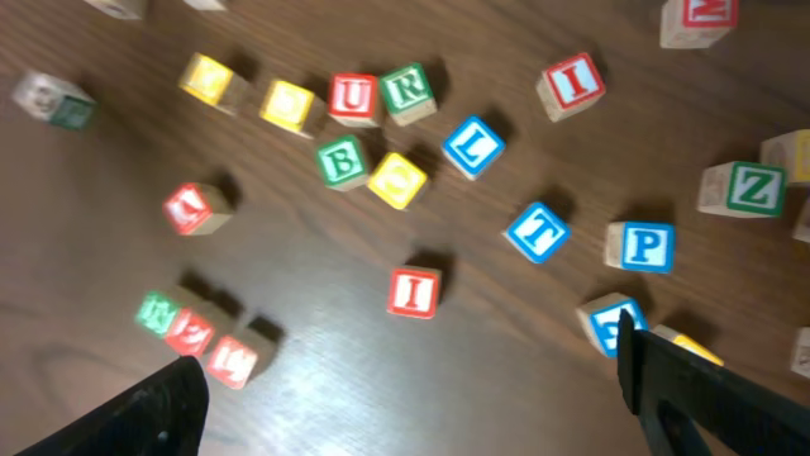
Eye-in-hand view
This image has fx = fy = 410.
How far am I from the green-framed cube at (342, 160), measured at the fingertips in inches? Just the number.
8.4
